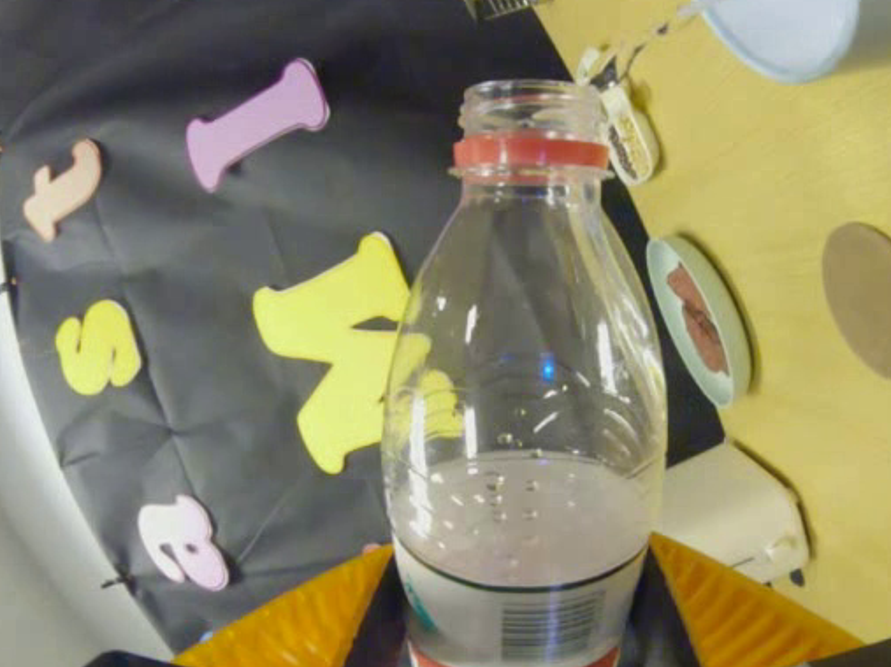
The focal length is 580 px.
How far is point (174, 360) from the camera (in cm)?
92.3
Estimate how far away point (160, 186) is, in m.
0.895
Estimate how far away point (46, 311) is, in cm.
93.7
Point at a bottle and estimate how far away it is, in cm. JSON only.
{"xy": [529, 378], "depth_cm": 9.9}
